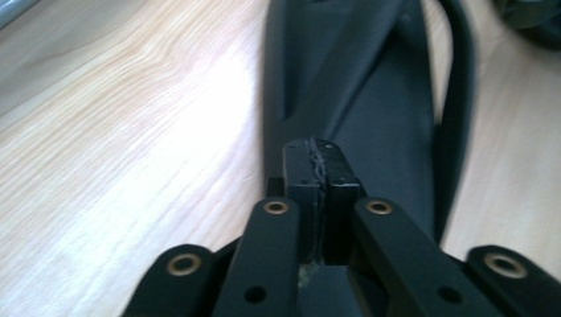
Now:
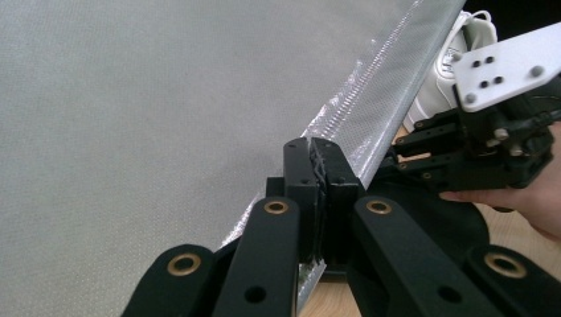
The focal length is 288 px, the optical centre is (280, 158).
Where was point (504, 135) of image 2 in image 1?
out of view
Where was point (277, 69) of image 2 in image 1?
out of view
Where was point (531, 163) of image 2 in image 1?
out of view
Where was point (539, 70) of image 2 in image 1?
out of view
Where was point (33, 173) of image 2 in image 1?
out of view
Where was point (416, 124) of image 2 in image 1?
out of view
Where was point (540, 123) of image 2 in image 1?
out of view
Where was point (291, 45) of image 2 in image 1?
out of view
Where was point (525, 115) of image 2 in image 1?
out of view
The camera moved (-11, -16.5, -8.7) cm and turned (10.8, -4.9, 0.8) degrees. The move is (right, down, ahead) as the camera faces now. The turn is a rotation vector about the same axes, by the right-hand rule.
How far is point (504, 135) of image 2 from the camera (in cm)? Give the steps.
In image 1: out of view, so can't triangulate
Depth by eye: about 18.0 cm
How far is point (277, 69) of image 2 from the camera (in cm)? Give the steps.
In image 1: out of view, so can't triangulate
Depth by eye: about 16.0 cm
